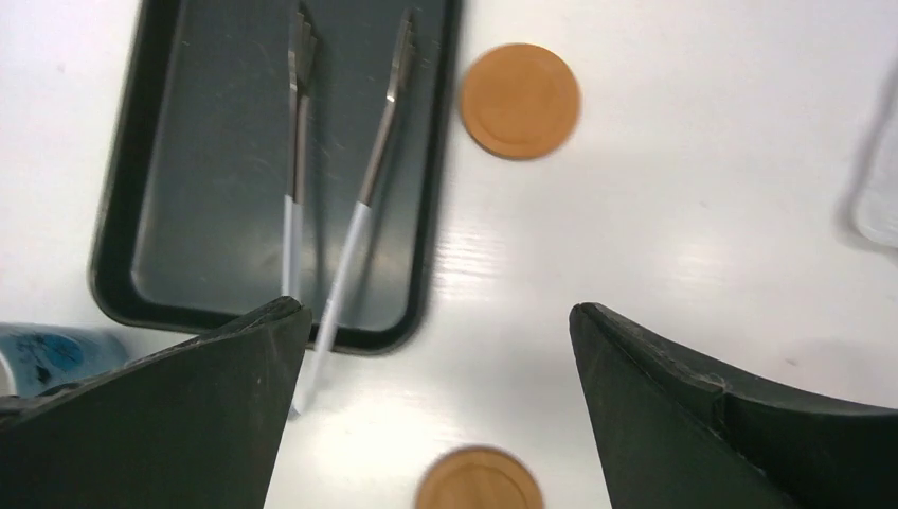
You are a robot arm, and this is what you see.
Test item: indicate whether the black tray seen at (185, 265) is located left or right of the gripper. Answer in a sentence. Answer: Relative to the gripper, the black tray seen at (185, 265) is on the left.
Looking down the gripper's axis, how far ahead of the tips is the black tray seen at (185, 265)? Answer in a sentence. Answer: The approach-axis offset between the TCP and the black tray seen at (185, 265) is 0.129m.
